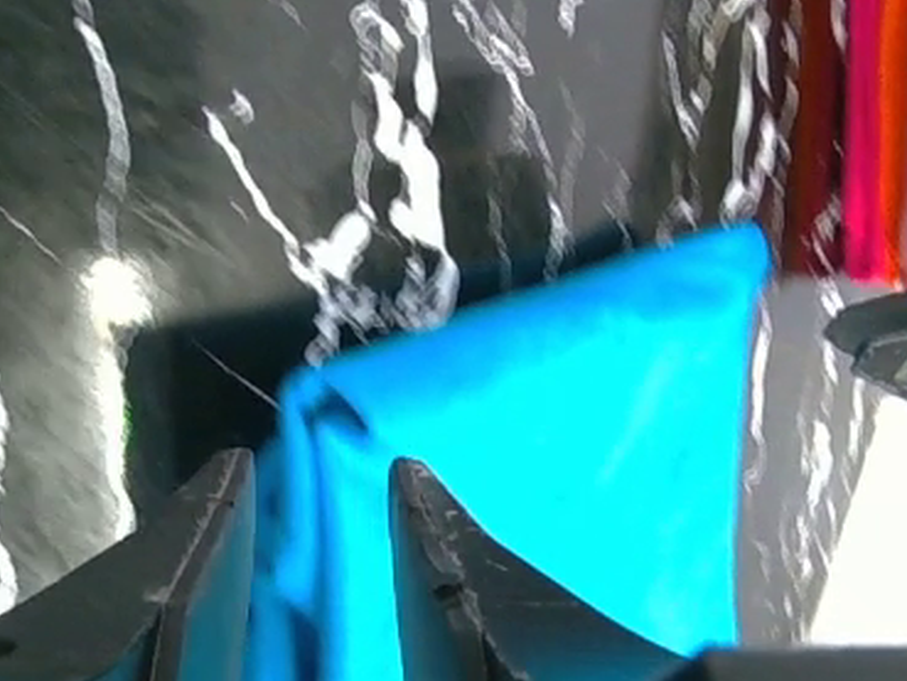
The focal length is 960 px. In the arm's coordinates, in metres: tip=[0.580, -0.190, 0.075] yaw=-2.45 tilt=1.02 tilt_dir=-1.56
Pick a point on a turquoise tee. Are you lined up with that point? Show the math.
Turquoise tee: pixel (625, 424)
Spot straight below the gripper: (116, 422)
Gap right in the image ≈ 0.144 m
Gap up in the image ≈ -0.016 m
Image right, in the arm's axes = (cos(yaw), sin(yaw)) = (cos(-2.45), sin(-2.45)) = (-0.770, -0.638)
Image up, in the arm's axes = (-sin(yaw), cos(yaw)) = (0.638, -0.770)
Move = gap right × image right + gap up × image up = 0.144 × (-0.770, -0.638) + (-0.016) × (0.638, -0.770) = (-0.121, -0.080) m
Target = tip + move = (0.580, -0.190) + (-0.121, -0.080) = (0.459, -0.270) m
Length of the move = √((-0.121)² + (-0.080)²) = 0.145 m
Lined up (within 0.02 m)? 0.145 ≥ 0.02, so no
